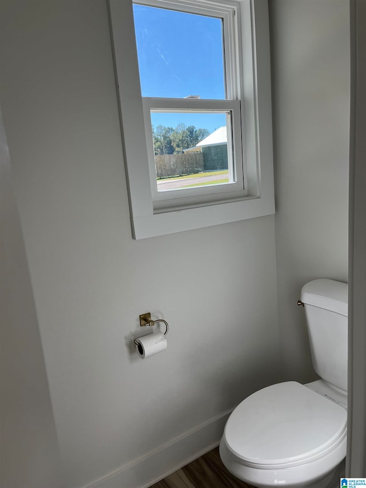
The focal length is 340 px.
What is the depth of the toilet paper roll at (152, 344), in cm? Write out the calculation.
Edges: (136, 350), (166, 339)
Real size ≈ 12.9 cm
Size in the image = √((166 − 136)² + (350 − 339)²) = 32 px
Distance = focal length × real size / size in the image = 340 × 12.9 / 32 = 137.1 cm
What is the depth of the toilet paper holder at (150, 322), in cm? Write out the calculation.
Edges: (139, 317), (168, 329)
Real size ≈ 13.5 cm
Size in the image = √((168 − 139)² + (329 − 317)²) = 31 px
Distance = focal length × real size / size in the image = 340 × 13.5 / 31 = 148.1 cm
